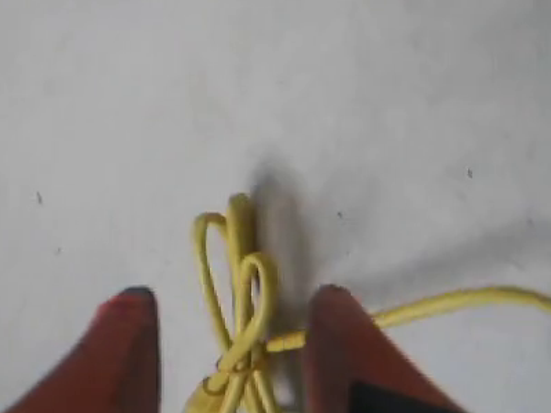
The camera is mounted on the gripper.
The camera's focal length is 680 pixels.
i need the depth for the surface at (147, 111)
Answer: The surface at (147, 111) sits about 290 millimetres away.
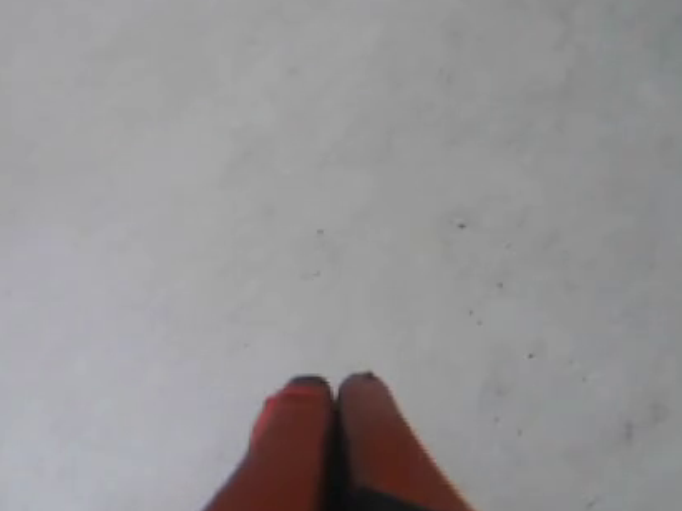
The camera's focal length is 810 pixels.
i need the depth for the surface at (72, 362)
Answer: The surface at (72, 362) sits about 290 millimetres away.
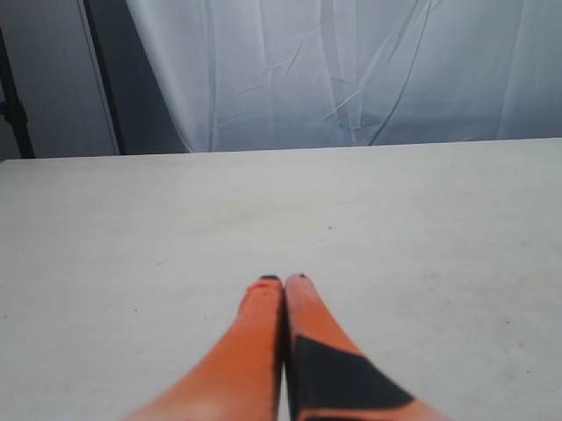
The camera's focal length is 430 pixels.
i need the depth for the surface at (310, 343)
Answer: The surface at (310, 343) sits about 82 millimetres away.
